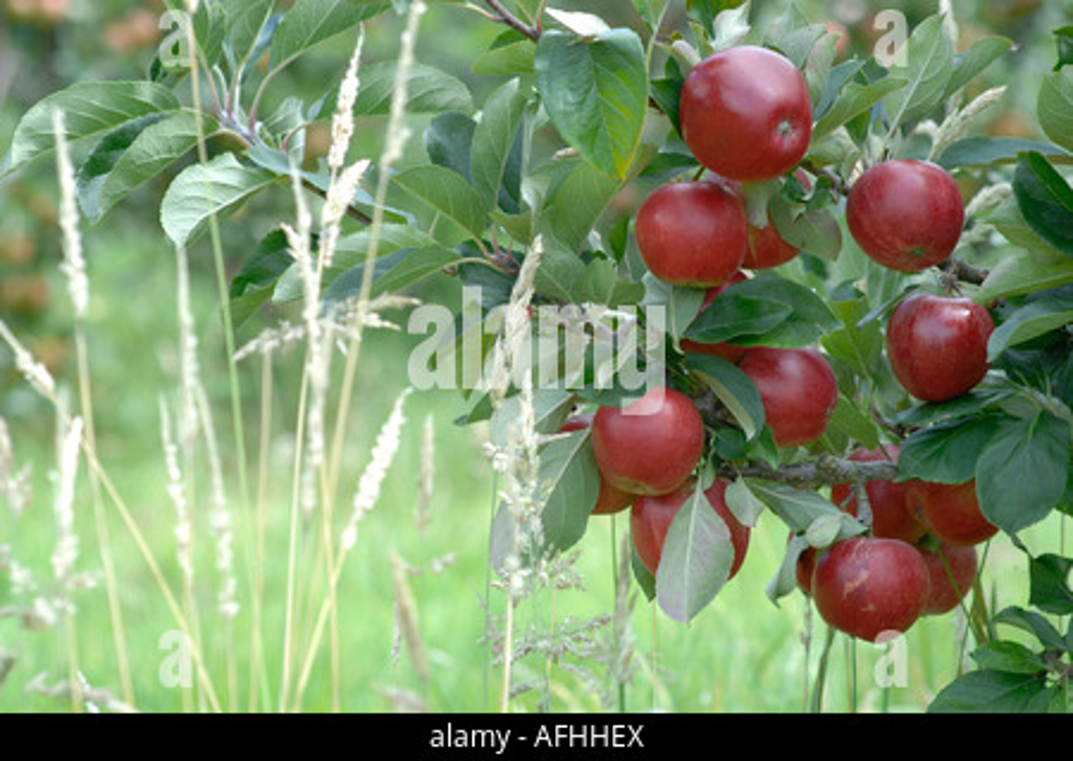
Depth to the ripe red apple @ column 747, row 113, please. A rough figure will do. 98 cm
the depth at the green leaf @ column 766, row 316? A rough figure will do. 105 cm
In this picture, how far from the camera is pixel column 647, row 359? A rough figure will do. 109 cm
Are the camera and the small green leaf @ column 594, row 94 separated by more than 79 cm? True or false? true
